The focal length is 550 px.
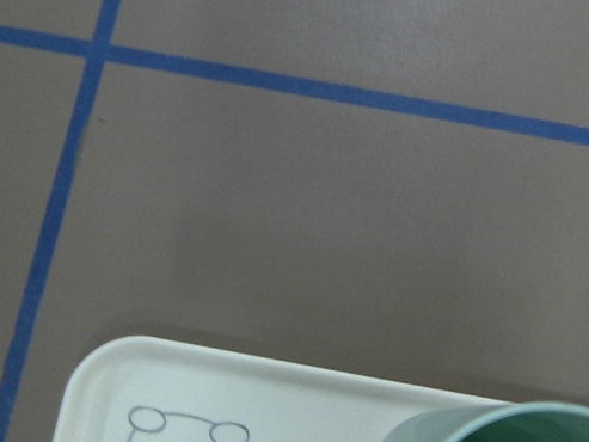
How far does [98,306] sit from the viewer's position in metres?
0.29

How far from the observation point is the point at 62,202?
30.0cm

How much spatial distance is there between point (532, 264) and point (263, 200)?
149 millimetres

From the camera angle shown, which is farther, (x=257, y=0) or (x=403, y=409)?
(x=257, y=0)

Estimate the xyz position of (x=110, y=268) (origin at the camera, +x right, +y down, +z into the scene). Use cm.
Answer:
(-9.6, 2.5, 29.5)

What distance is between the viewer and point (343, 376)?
0.28 meters

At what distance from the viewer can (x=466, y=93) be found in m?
0.30

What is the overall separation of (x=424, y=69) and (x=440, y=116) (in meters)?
0.03

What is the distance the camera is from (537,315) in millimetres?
287

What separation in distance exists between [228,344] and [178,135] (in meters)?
0.12

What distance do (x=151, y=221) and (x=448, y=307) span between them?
0.17 meters

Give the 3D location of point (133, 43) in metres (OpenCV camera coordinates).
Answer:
(-0.089, -0.098, 0.310)

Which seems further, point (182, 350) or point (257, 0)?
point (257, 0)

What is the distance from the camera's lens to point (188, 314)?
291 mm

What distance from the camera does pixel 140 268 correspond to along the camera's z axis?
295 mm

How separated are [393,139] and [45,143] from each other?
0.19 m

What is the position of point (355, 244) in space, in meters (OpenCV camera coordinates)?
(0.033, 0.012, 0.294)

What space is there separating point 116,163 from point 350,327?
153mm

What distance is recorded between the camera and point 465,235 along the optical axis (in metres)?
0.29

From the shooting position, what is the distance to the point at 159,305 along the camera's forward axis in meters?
0.29

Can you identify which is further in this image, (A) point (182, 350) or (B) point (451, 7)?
(B) point (451, 7)
